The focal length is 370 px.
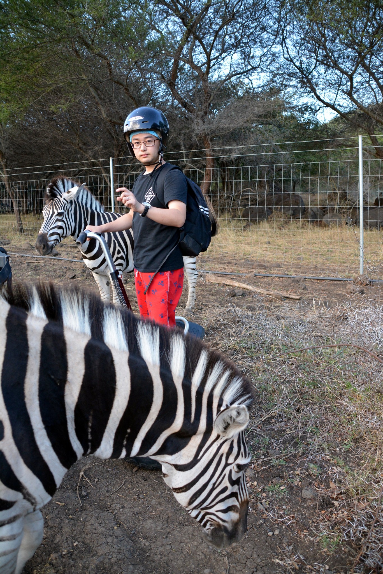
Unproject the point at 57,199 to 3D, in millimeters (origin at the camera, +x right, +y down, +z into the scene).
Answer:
(-1981, -1284, 5469)

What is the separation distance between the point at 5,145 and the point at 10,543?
16371 millimetres

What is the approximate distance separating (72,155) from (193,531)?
16.6m

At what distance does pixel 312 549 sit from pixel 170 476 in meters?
1.04

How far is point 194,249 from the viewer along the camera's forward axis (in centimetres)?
261

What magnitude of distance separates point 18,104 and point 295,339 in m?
11.7

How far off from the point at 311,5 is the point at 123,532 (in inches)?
535

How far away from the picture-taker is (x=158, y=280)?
264 cm

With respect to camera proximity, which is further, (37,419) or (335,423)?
(335,423)

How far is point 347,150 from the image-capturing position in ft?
46.0

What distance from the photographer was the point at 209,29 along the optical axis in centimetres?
1196

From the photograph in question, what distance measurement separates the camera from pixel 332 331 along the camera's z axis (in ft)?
12.7

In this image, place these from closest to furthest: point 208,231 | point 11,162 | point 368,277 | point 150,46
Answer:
point 208,231, point 368,277, point 150,46, point 11,162

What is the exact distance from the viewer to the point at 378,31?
34.4 ft

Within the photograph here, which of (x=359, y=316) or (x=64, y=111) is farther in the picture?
(x=64, y=111)

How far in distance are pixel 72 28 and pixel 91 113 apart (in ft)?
10.6

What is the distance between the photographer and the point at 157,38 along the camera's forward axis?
35.8 ft

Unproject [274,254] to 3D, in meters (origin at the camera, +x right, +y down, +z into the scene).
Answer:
(2.02, -0.78, 8.98)

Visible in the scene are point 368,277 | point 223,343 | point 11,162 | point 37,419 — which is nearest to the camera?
point 37,419

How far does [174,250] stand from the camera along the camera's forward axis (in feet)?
8.66

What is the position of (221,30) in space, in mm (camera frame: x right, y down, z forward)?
(970, -8378, 12102)

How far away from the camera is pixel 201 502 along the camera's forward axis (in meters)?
1.51
